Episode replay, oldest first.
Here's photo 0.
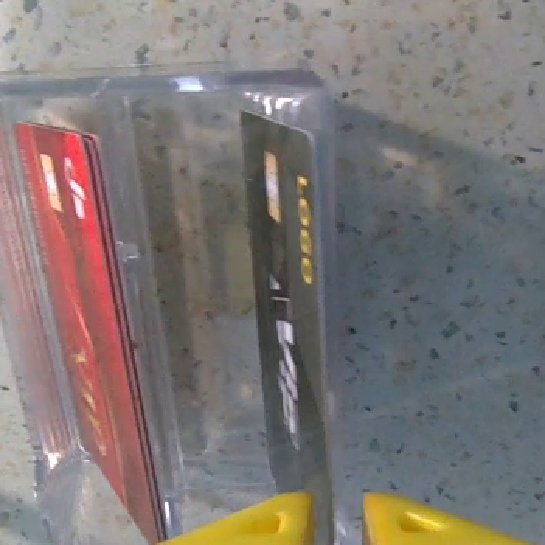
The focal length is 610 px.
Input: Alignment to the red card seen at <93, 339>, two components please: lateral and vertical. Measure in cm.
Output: left by 4.8 cm; up by 1.1 cm
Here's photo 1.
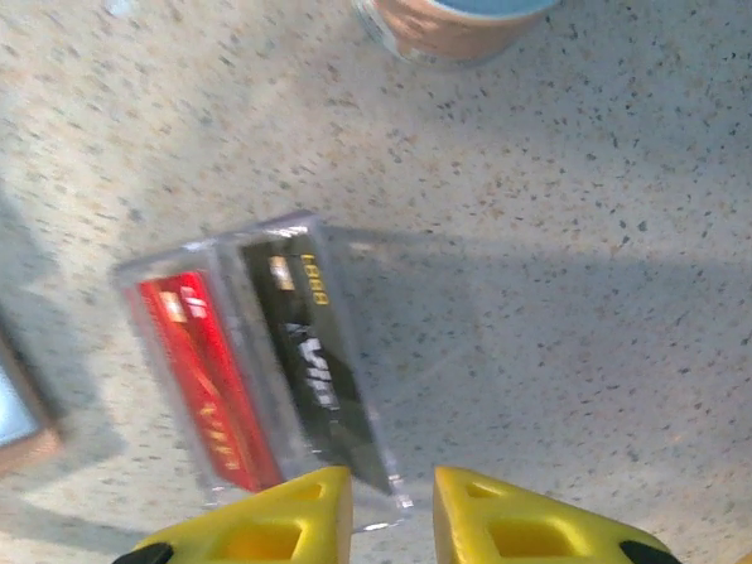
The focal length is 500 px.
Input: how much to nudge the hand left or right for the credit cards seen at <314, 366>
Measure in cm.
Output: left by 2.4 cm
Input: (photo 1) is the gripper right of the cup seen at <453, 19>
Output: no
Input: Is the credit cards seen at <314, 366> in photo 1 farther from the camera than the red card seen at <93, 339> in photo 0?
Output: yes
